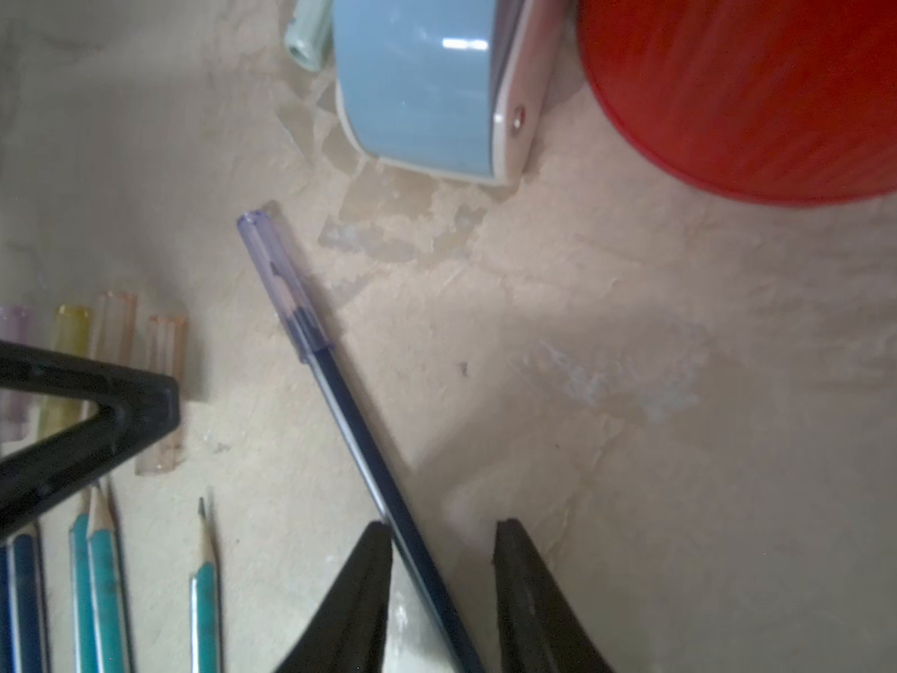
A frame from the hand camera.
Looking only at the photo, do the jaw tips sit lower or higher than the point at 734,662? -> Higher
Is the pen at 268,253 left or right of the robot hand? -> Left
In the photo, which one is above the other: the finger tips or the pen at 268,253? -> The pen at 268,253
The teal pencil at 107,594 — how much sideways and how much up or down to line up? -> 111 mm to the left, 39 mm down
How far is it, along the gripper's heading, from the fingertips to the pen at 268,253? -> 56 mm
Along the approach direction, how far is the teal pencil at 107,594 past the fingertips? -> 12 mm
